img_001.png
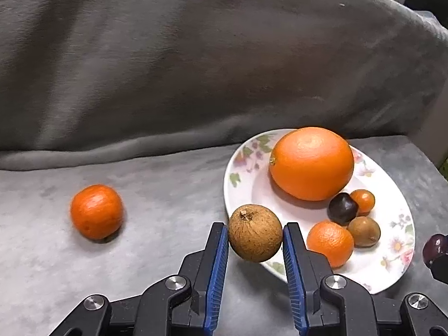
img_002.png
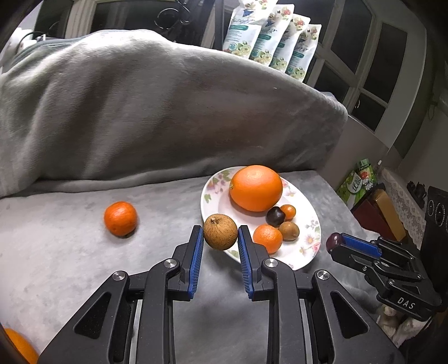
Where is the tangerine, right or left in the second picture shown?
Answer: Left.
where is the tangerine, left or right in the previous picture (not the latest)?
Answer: Left.
